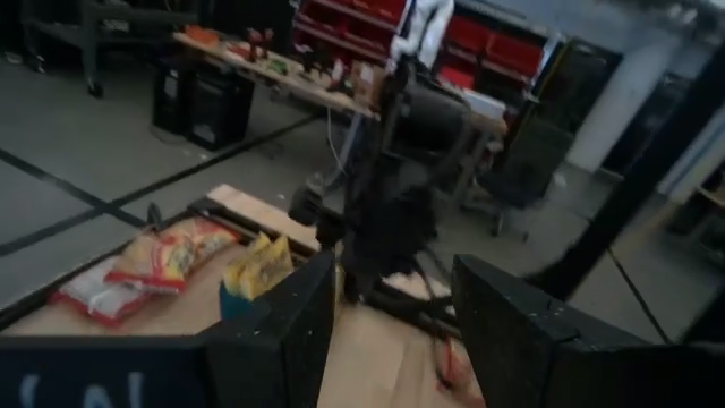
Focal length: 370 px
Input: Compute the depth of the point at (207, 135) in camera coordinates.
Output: 3.06 m.
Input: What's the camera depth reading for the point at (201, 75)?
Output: 2.90 m.
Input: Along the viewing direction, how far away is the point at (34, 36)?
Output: 3.16 m.
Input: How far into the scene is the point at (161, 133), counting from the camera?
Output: 3.04 m.
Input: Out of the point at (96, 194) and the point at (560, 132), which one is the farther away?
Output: The point at (560, 132).
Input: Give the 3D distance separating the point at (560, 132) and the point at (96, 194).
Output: 3.63 m.
